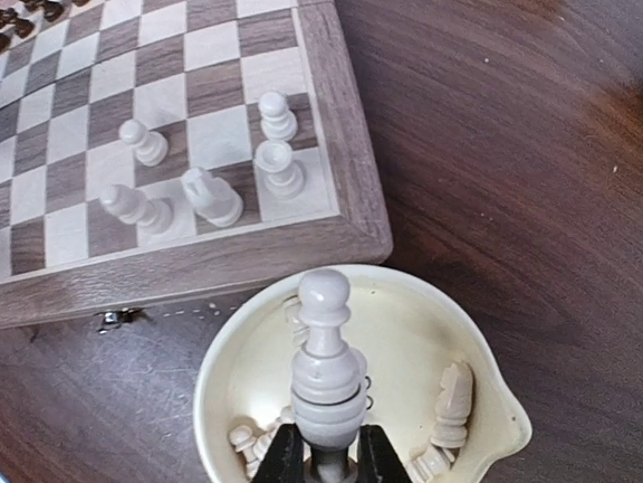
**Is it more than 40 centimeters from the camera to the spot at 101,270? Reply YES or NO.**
NO

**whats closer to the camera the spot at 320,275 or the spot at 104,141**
the spot at 320,275

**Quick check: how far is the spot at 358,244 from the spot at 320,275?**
9 centimeters

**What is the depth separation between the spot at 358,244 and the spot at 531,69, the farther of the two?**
4 centimeters

